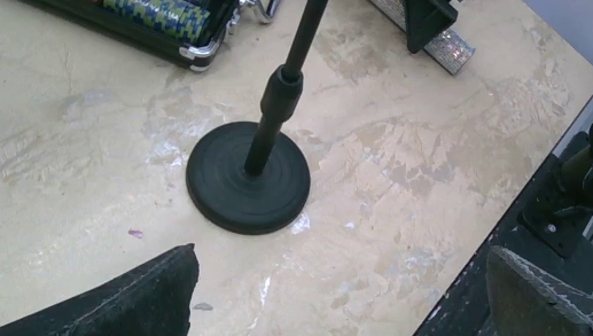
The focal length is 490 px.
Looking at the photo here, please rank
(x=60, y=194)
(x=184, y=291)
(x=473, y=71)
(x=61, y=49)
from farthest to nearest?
1. (x=473, y=71)
2. (x=61, y=49)
3. (x=60, y=194)
4. (x=184, y=291)

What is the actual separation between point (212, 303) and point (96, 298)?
30.1cm

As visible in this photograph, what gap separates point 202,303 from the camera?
1.292 ft

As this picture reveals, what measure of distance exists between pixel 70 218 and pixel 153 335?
314mm

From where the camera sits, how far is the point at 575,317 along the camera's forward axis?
0.08 metres

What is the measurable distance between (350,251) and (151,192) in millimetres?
178

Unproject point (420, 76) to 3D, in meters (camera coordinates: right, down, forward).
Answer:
(0.152, -0.112, 0.589)

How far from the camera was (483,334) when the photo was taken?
43.5 centimetres

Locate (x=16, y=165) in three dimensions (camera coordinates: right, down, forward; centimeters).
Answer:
(-21.3, -0.2, 41.2)

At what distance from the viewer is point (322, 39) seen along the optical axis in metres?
0.57

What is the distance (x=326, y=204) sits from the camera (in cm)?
46.6

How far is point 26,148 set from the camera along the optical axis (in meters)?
0.42

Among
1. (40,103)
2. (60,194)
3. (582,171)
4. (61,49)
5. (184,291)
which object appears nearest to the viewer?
(184,291)

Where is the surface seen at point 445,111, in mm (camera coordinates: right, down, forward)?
(178, -67, 571)

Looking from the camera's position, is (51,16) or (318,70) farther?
(318,70)

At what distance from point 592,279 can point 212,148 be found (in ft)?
1.38

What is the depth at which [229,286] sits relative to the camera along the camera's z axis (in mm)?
406

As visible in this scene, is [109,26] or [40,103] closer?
[40,103]

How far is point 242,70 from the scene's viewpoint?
1.701 ft

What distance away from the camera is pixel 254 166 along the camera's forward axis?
0.43 metres

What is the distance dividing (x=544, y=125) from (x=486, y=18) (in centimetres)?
18.6

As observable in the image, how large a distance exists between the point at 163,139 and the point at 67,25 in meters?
0.14
